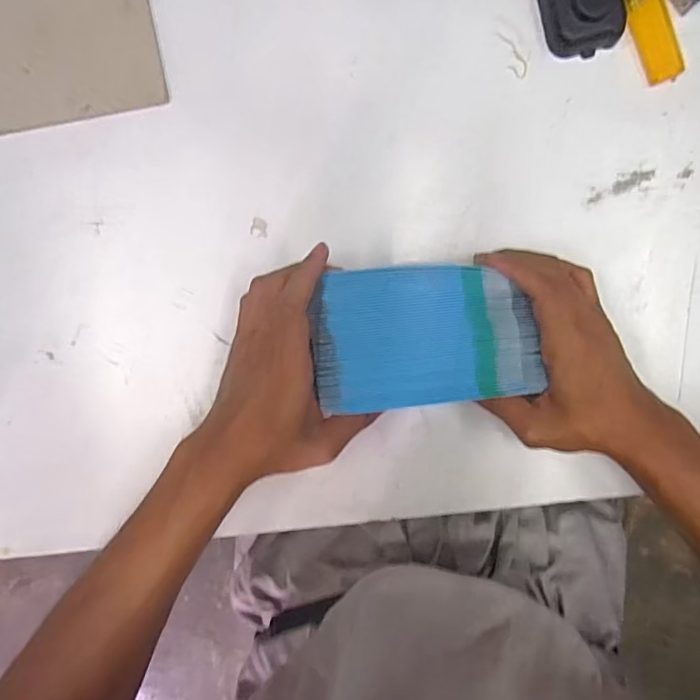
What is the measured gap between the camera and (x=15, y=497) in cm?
42.7

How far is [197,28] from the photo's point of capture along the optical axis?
357 millimetres

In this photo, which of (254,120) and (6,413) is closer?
(254,120)

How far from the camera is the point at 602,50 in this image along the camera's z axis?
0.338 metres

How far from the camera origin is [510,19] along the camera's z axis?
0.341 metres

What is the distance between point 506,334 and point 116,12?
0.340 meters

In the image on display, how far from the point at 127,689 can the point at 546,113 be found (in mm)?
485

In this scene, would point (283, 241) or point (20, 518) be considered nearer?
point (283, 241)

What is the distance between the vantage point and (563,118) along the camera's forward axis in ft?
1.139

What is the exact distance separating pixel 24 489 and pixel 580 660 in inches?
16.74

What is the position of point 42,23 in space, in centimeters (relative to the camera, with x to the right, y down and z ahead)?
(-20.7, -22.3, 36.1)

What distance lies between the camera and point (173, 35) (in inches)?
14.12

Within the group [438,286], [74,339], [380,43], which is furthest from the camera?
[74,339]

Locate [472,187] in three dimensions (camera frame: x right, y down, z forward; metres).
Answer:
(0.089, -0.117, 0.361)

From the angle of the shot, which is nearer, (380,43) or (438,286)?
(438,286)

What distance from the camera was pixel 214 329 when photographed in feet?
1.287

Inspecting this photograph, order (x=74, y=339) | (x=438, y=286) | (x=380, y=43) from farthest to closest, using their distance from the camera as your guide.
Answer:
1. (x=74, y=339)
2. (x=380, y=43)
3. (x=438, y=286)

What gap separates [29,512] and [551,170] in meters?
0.477

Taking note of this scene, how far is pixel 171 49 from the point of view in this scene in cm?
36.0

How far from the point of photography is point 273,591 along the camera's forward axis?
430 millimetres

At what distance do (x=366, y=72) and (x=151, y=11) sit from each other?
0.496 feet

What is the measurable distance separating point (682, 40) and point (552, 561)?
389 mm

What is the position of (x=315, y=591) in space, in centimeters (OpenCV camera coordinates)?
(-2.5, 18.6, 40.2)
